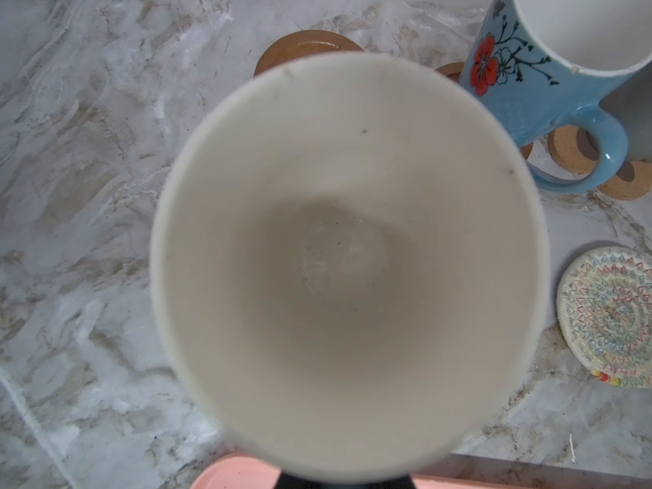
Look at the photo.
depth diff the surface at <200, 106> - the surface at <243, 468> ... 6 centimetres
farther from viewpoint the surface at <536, 51> vs the surface at <531, 429> ... the surface at <531, 429>
depth to the surface at <118, 432> ... 19 centimetres
